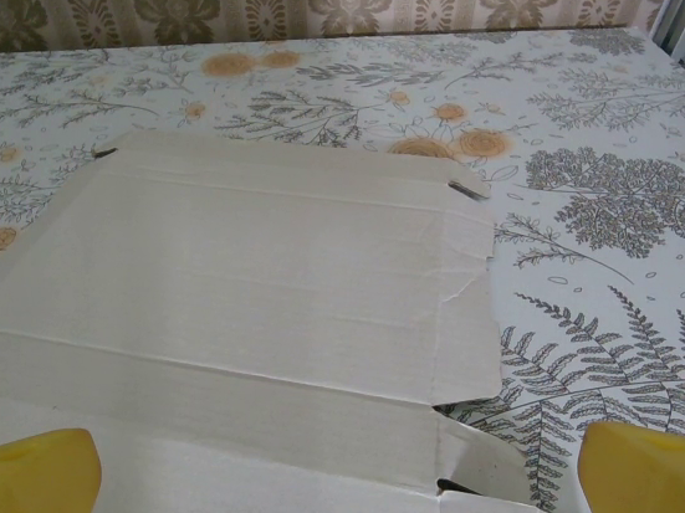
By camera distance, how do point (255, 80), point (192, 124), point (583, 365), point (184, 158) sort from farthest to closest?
point (255, 80)
point (192, 124)
point (184, 158)
point (583, 365)

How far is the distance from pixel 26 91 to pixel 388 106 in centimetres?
26.4

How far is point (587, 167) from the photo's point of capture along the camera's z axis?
0.283 m

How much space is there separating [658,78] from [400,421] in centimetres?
33.3

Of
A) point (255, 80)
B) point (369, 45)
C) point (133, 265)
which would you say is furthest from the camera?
point (369, 45)

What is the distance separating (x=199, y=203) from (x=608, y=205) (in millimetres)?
219

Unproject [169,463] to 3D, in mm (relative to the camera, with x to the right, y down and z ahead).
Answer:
(-59, 71, 163)

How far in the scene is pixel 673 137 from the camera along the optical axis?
30.3cm

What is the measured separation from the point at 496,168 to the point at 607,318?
11.0 cm

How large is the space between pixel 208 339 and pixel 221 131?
0.160m

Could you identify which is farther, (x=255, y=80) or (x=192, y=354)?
(x=255, y=80)

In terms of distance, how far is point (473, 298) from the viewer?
0.217m

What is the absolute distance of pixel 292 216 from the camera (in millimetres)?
255

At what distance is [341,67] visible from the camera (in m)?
0.369

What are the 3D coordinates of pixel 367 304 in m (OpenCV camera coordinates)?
(0.011, 0.022, 0.215)

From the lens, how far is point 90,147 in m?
0.301

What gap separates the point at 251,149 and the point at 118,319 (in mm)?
134

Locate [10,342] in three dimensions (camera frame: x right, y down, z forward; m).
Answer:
(-0.142, 0.037, 0.202)

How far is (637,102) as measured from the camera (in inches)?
13.07

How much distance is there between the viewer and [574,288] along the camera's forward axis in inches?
8.69

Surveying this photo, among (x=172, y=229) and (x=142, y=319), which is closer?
(x=142, y=319)

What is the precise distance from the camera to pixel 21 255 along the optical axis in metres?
0.236
